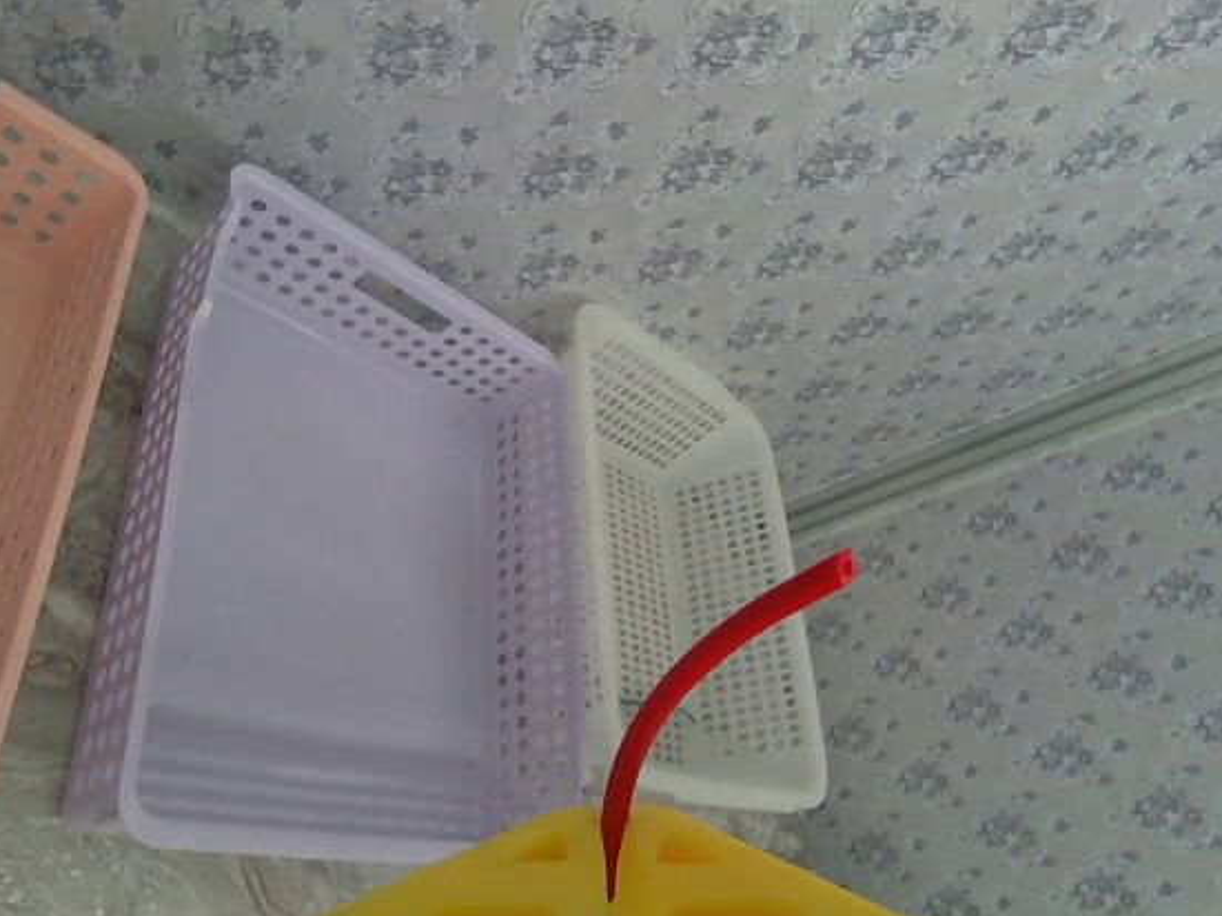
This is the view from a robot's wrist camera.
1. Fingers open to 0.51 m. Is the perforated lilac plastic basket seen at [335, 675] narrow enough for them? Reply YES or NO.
YES
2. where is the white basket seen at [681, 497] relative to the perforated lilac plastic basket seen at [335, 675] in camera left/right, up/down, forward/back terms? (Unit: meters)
right by 0.224; up by 0.111; forward by 0.328
